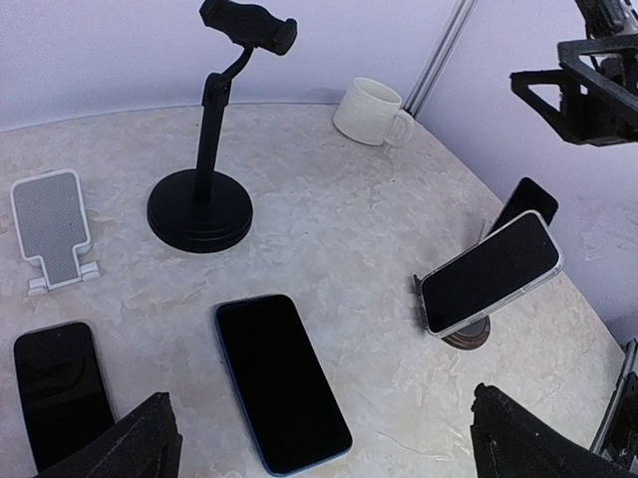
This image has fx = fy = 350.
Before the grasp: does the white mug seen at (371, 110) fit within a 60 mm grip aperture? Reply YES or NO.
NO
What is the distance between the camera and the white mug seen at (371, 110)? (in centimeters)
52.8 cm
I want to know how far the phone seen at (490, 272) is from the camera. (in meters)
0.303 m
